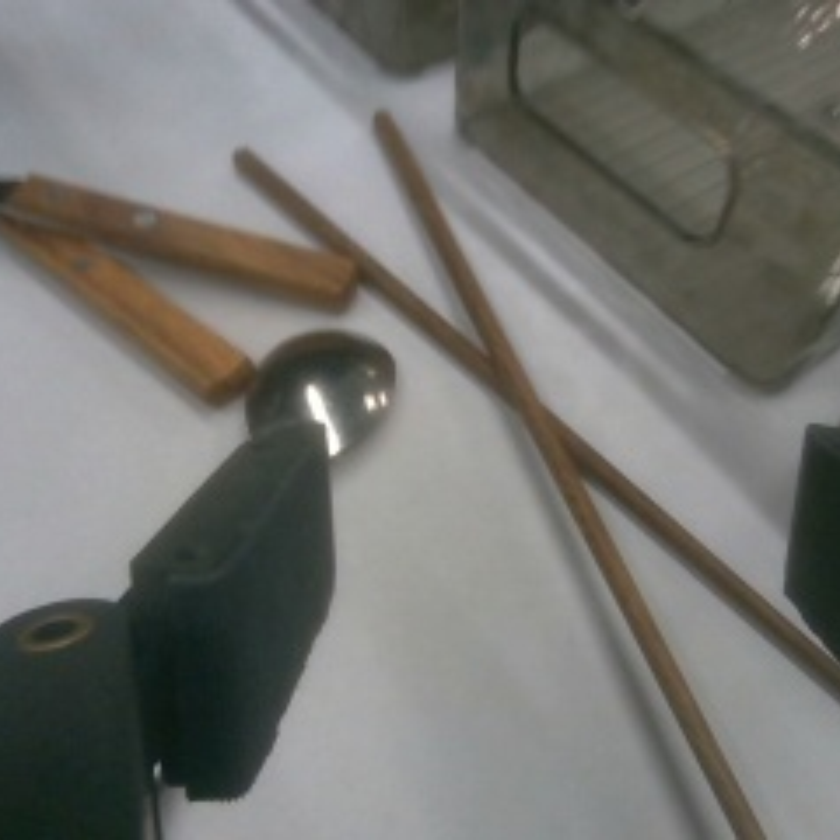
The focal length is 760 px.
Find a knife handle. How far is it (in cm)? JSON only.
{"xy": [211, 369], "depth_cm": 19.6}
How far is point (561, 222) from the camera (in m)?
0.245
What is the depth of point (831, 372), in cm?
22.2
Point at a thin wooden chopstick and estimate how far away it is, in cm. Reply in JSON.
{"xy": [726, 586], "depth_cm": 18.3}
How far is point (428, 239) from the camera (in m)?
0.241
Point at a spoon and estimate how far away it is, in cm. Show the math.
Pixel: (327, 376)
Edges: (260, 369), (383, 409)
Size in pixels = √((383 - 260)² + (409 - 369)²) = 129 px
Real size ≈ 3.5 cm
Distance = focal length × real size / size in pixels = 760 × 3.5 / 129 = 20.6 cm
